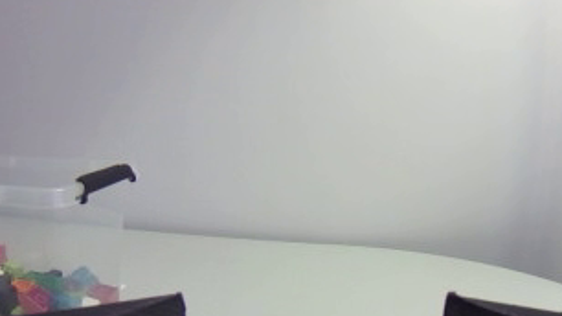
Determine whether point (360, 232) is positioned farther from the camera than the container seen at (4, 210). Return a boolean.

True

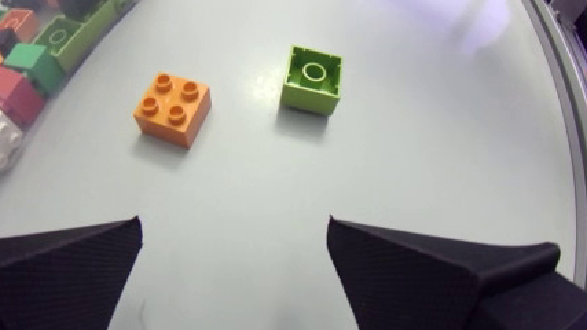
Determine whether the orange four-stud brick seen at (172, 106) is positioned farther from the camera than the green one-stud brick seen at (312, 79). Return a boolean.

False

